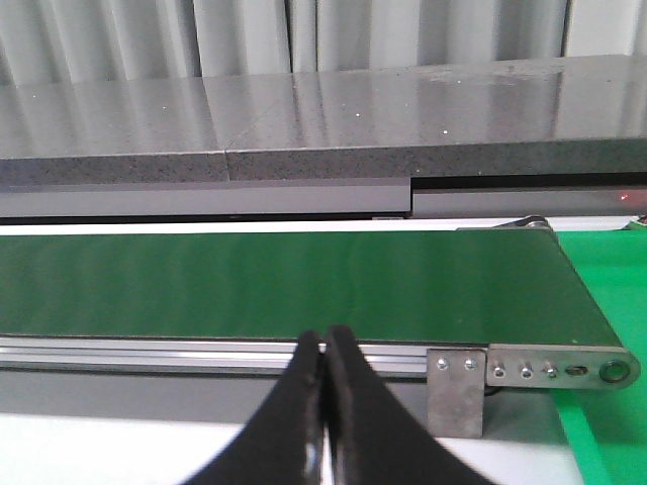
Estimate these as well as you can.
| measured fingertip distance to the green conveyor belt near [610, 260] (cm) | 45 |
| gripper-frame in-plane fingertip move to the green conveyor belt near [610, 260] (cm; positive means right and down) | (27, 12) |
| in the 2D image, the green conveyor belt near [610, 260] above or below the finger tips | above |
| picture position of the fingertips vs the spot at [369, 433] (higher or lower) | higher |
